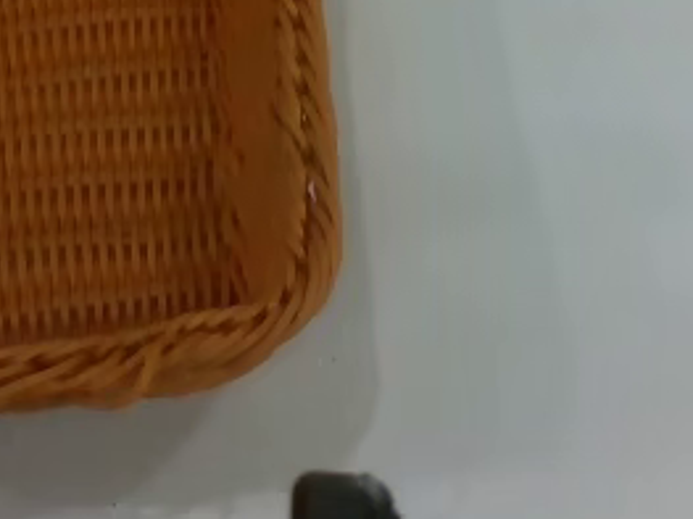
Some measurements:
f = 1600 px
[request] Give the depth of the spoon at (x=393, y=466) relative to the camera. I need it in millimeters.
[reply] Can't see any spoon.
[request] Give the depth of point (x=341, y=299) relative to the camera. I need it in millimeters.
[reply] 531 millimeters.
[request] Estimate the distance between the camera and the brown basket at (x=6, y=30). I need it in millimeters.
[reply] 586 millimeters.
